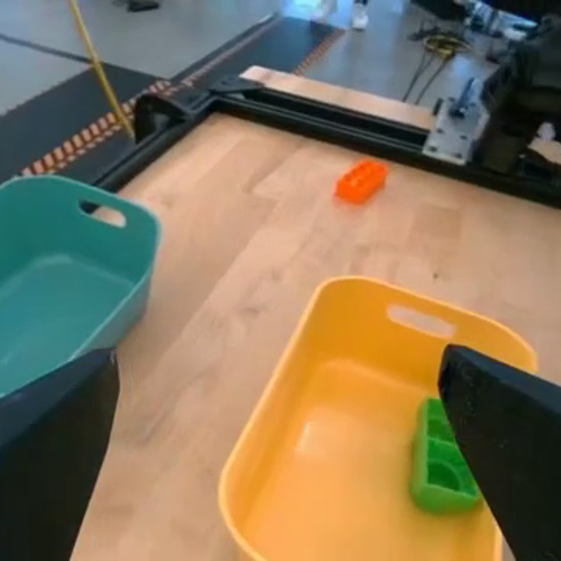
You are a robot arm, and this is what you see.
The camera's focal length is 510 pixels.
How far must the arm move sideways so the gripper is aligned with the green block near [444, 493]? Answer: 4 inches to the right
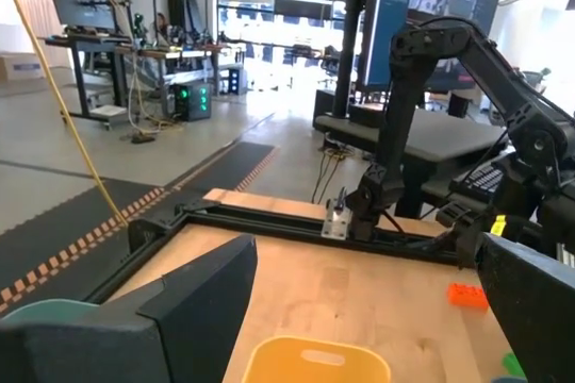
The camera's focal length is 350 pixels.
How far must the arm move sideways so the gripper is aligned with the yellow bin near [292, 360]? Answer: 2 inches to the left
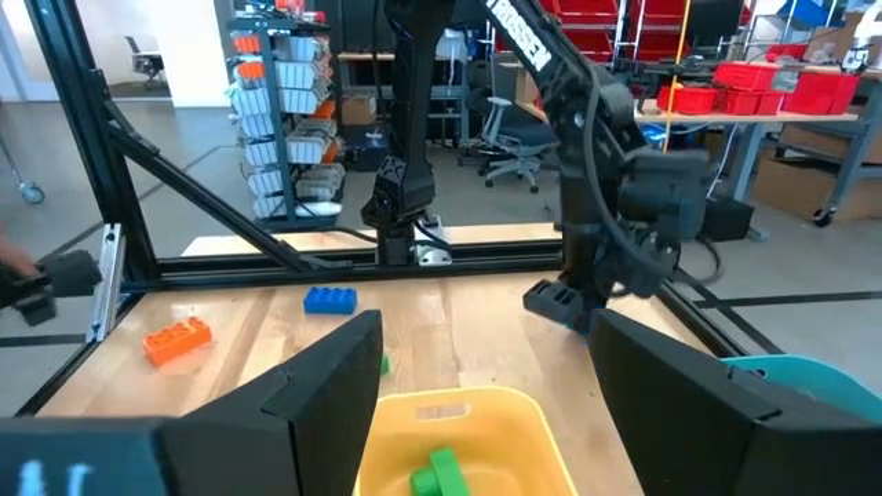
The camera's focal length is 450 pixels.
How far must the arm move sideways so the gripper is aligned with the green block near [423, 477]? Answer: 1 inch to the left
